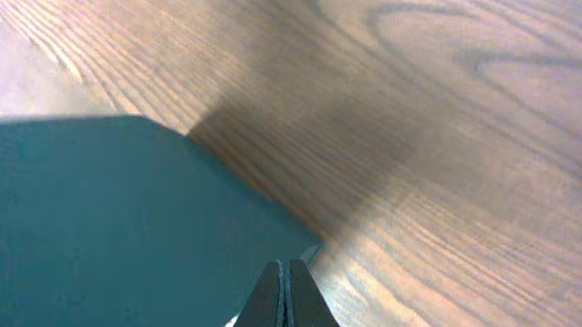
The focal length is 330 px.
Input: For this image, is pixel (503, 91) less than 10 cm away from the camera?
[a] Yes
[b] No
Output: b
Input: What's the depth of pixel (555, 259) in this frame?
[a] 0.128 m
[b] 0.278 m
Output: b
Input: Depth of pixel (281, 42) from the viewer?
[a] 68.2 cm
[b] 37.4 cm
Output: b
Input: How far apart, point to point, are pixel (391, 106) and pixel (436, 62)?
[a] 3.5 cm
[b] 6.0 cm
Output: b
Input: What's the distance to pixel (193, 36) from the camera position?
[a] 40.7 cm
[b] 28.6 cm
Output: a
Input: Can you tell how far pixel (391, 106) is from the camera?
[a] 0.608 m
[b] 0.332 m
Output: b
